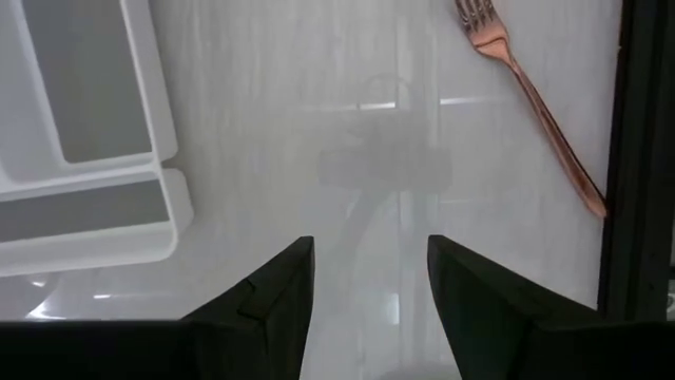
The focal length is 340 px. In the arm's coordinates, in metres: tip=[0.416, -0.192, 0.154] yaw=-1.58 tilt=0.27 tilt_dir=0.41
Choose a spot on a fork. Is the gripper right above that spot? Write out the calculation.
Fork: at (531, 93)
Going straight down, the gripper lands at: (373, 193)
Error right in the picture ≈ 0.104 m
Error up in the picture ≈ 0.072 m
Picture right, in the arm's axes = (cos(yaw), sin(yaw)) = (cos(-1.58), sin(-1.58)) = (-0.009, -1.000)
Picture up, in the arm's axes = (-sin(yaw), cos(yaw)) = (1.000, -0.009)
Move = error right · picture right + error up · picture up = 0.104 · (-0.009, -1.000) + 0.072 · (1.000, -0.009) = (0.071, -0.105) m
Goal = tip + move = (0.416, -0.192) + (0.071, -0.105) = (0.487, -0.297) m
Length of the move = √(0.071² + (-0.105)²) = 0.127 m
Lined up (within 0.02 m)? 0.127 ≥ 0.02, so no
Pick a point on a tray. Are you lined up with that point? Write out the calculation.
Tray: at (85, 137)
Going straight down, the gripper lands at: (373, 193)
Error right in the picture ≈ -0.231 m
Error up in the picture ≈ 0.042 m
Picture right, in the arm's axes = (cos(yaw), sin(yaw)) = (cos(-1.58), sin(-1.58)) = (-0.009, -1.000)
Picture up, in the arm's axes = (-sin(yaw), cos(yaw)) = (1.000, -0.009)
Move = error right · picture right + error up · picture up = -0.231 · (-0.009, -1.000) + 0.042 · (1.000, -0.009) = (0.044, 0.231) m
Goal = tip + move = (0.416, -0.192) + (0.044, 0.231) = (0.460, 0.039) m
Length of the move = √(0.044² + 0.231²) = 0.235 m
Lined up (within 0.02 m)? 0.235 ≥ 0.02, so no
